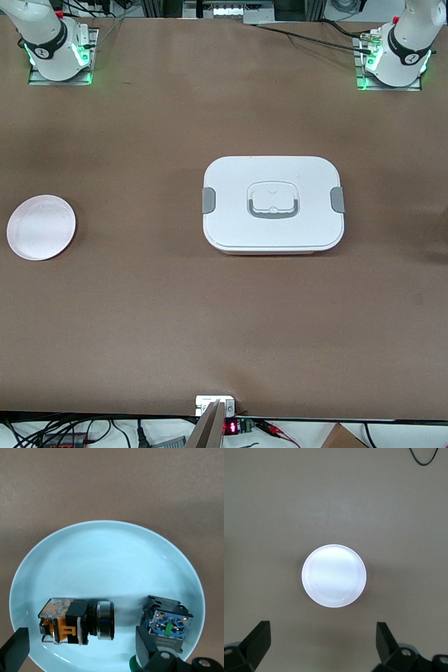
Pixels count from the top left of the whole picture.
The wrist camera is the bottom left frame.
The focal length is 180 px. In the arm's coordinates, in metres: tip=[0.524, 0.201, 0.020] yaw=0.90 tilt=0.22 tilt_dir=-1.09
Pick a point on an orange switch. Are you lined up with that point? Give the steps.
Orange switch: pixel (77, 622)
Where the gripper would land: (83, 630)
Offset right in the image ≈ -0.003 m
Offset up in the image ≈ 0.013 m
Image right, in the arm's axes = (cos(yaw), sin(yaw)) = (cos(0.90), sin(0.90)) = (0.622, 0.783)
Image up, in the arm's axes = (-sin(yaw), cos(yaw)) = (-0.783, 0.622)
Move = offset right × image right + offset up × image up = -0.003 × (0.622, 0.783) + 0.013 × (-0.783, 0.622) = (-0.012, 0.006) m
Target = tip + move = (0.524, 0.201) + (-0.012, 0.006) = (0.512, 0.207) m
Distance to move = √((-0.012)² + 0.006²) = 0.013 m
Lined up (within 0.02 m)? 0.013 < 0.02, so yes
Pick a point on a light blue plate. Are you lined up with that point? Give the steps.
Light blue plate: pixel (102, 555)
Where the gripper would land: (83, 630)
Offset right in the image ≈ 0.017 m
Offset up in the image ≈ 0.063 m
Image right, in the arm's axes = (cos(yaw), sin(yaw)) = (cos(0.90), sin(0.90)) = (0.622, 0.783)
Image up, in the arm's axes = (-sin(yaw), cos(yaw)) = (-0.783, 0.622)
Move = offset right × image right + offset up × image up = 0.017 × (0.622, 0.783) + 0.063 × (-0.783, 0.622) = (-0.039, 0.052) m
Target = tip + move = (0.524, 0.201) + (-0.039, 0.052) = (0.485, 0.253) m
Distance to move = √((-0.039)² + 0.052²) = 0.065 m
Lined up (within 0.02 m)? 0.065 ≥ 0.02, so no
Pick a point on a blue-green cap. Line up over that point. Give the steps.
Blue-green cap: pixel (168, 623)
Where the gripper would land: (83, 630)
Offset right in the image ≈ 0.075 m
Offset up in the image ≈ 0.010 m
Image right, in the arm's axes = (cos(yaw), sin(yaw)) = (cos(0.90), sin(0.90)) = (0.622, 0.783)
Image up, in the arm's axes = (-sin(yaw), cos(yaw)) = (-0.783, 0.622)
Move = offset right × image right + offset up × image up = 0.075 × (0.622, 0.783) + 0.010 × (-0.783, 0.622) = (0.039, 0.065) m
Target = tip + move = (0.524, 0.201) + (0.039, 0.065) = (0.563, 0.266) m
Distance to move = √(0.039² + 0.065²) = 0.076 m
Lined up before moving (within 0.02 m)? 0.076 ≥ 0.02, so no
